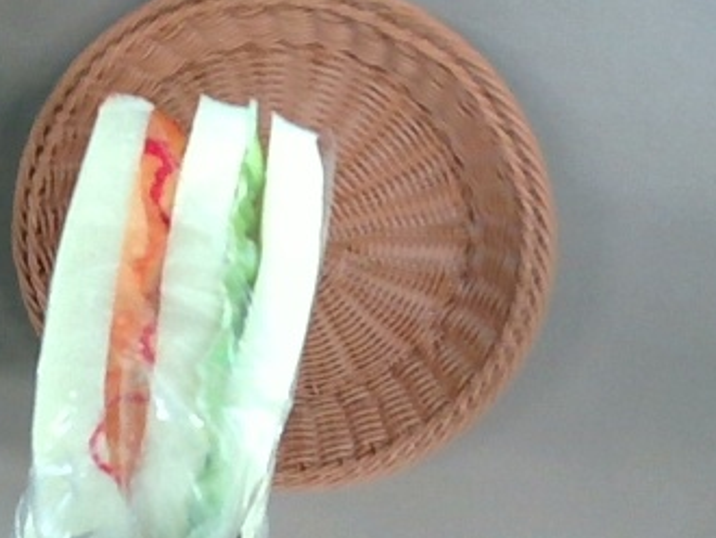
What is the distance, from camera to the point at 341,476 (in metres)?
0.505

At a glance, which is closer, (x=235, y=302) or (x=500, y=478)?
(x=235, y=302)

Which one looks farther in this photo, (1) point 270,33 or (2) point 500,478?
(2) point 500,478

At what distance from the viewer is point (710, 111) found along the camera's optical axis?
0.490 meters

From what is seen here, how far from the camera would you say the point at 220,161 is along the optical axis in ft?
0.600

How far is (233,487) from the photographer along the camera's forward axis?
146 mm

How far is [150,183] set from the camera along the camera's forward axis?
173 millimetres

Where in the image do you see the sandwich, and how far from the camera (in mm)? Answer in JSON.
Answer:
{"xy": [176, 343], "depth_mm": 151}

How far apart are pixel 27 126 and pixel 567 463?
0.401 m

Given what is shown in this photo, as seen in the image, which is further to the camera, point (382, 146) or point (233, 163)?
point (382, 146)

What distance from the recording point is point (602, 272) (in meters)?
0.520

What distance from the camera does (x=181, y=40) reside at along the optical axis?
17.14 inches

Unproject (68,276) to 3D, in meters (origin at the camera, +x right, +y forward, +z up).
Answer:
(-0.055, 0.153, -0.001)

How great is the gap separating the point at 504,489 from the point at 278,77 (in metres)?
0.307

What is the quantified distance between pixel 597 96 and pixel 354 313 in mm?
184

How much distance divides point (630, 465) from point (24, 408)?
40.1cm

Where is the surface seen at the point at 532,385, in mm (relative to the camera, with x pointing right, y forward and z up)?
(108, 544, -73)

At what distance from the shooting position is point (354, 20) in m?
0.419
